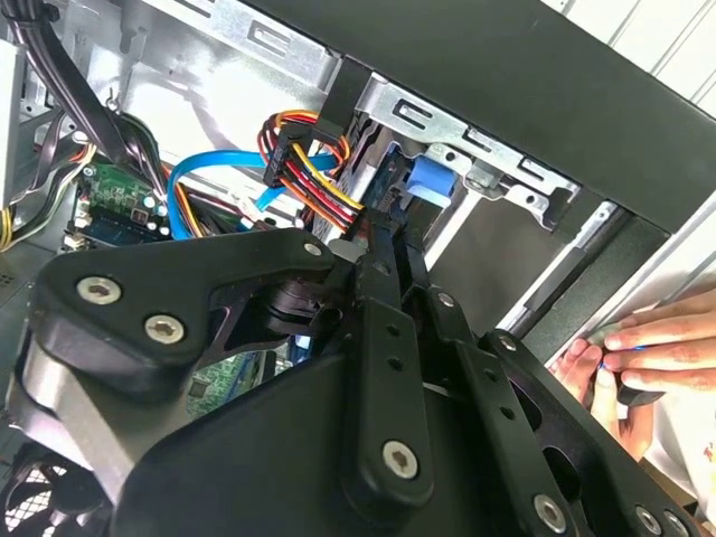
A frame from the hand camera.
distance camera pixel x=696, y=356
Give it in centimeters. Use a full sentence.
Pixel x=696, y=356 appears at a camera distance of 34.5 cm.
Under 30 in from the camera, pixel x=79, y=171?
Yes.
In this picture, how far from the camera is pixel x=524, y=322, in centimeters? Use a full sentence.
The distance between the lens and pixel x=524, y=322 is 18.1 cm.
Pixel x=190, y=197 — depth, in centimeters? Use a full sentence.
Pixel x=190, y=197 has a depth from the camera of 26.8 cm.
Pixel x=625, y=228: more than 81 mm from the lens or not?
Yes.
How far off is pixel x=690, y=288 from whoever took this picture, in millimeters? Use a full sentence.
Relative to the camera, pixel x=690, y=288 sits at a depth of 391 mm.
